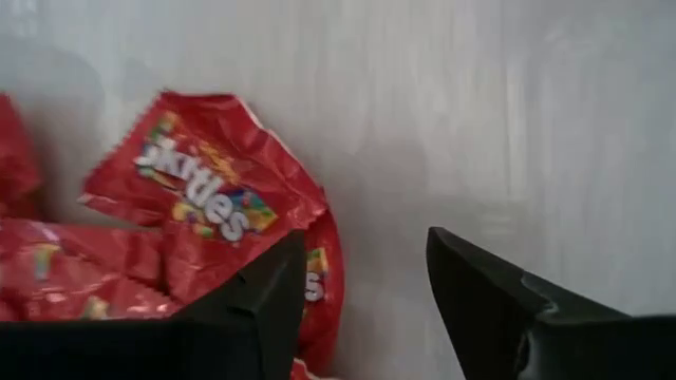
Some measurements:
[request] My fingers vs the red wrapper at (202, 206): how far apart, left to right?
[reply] Left: 6.3 centimeters.
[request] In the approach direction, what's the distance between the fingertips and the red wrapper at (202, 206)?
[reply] 2.5 centimeters.
